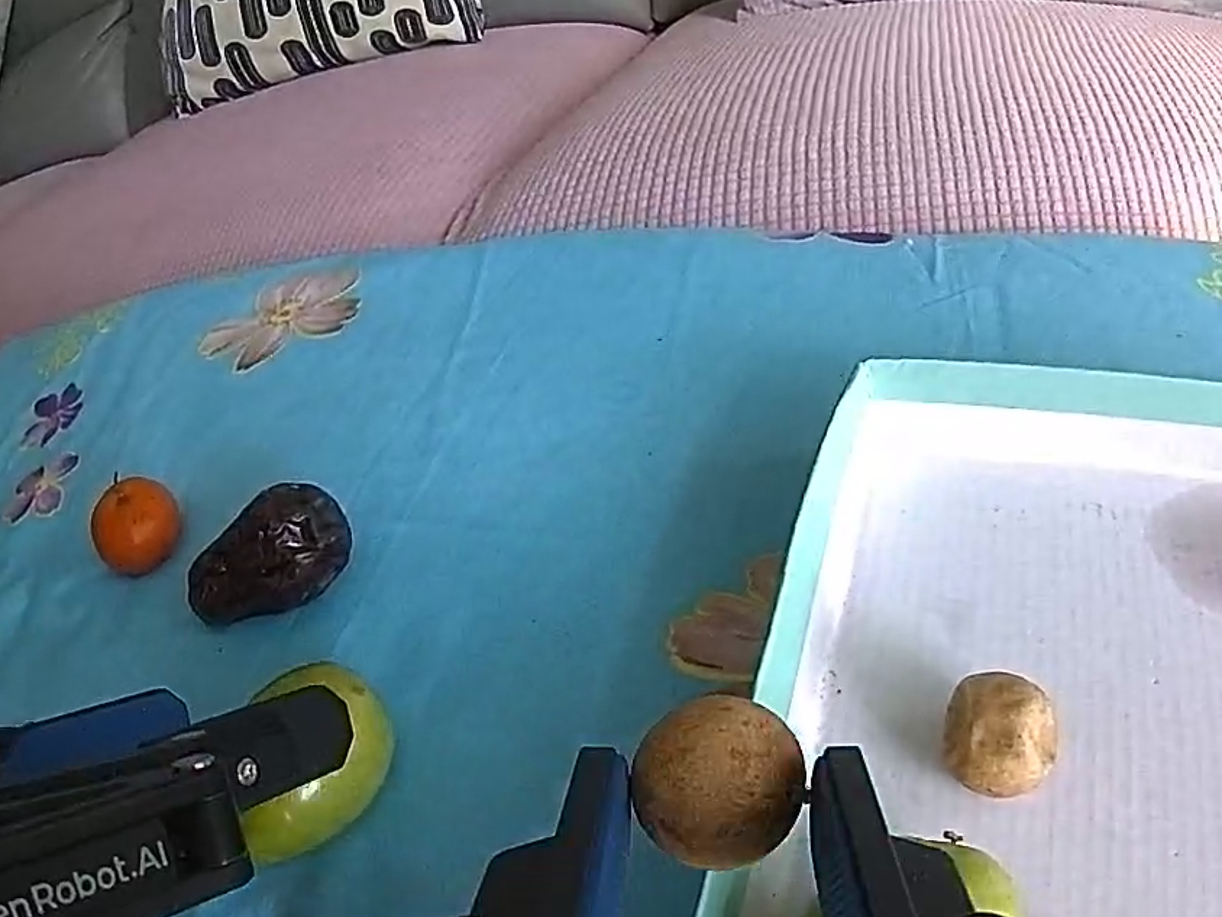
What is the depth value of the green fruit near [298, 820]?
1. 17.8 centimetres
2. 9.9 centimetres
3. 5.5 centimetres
1. 17.8 centimetres

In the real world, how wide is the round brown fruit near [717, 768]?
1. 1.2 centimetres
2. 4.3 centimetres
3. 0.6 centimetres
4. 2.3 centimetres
4. 2.3 centimetres

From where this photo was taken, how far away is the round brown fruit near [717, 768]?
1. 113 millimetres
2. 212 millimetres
1. 113 millimetres

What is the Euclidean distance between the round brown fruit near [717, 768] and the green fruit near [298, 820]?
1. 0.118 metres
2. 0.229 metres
1. 0.118 metres

